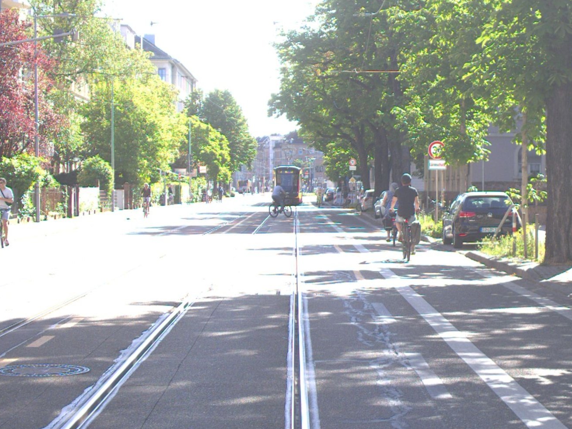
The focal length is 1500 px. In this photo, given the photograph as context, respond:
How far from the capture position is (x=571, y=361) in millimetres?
13328

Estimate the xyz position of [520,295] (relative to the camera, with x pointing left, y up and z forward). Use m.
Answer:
(-3.29, -1.13, 20.96)

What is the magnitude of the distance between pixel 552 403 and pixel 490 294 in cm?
1052

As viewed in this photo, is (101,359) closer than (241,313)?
Yes

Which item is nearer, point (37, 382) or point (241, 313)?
point (37, 382)

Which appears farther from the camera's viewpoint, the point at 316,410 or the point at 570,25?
the point at 570,25

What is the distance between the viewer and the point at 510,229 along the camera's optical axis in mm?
38025

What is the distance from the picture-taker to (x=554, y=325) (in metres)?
16.8

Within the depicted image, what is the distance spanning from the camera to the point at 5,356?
42.8 ft

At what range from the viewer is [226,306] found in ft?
61.1

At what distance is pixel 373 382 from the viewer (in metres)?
11.5

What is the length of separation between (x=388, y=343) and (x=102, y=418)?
4.92 metres

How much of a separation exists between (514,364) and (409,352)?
115 centimetres

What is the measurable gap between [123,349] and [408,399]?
3.78 metres

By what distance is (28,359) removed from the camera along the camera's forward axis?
12.9 metres

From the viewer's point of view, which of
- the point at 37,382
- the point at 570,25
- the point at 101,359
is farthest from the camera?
the point at 570,25

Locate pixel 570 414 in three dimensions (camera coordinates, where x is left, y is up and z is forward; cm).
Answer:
(-193, -135, 1014)

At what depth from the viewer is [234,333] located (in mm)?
15103

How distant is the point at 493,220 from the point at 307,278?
14.6 m

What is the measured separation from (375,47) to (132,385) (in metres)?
54.5

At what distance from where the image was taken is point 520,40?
26420 millimetres

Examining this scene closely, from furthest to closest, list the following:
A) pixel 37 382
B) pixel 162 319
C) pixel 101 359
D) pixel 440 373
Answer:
pixel 162 319 → pixel 101 359 → pixel 440 373 → pixel 37 382

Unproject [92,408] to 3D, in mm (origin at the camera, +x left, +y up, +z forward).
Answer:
(1329, -1319, 10306)
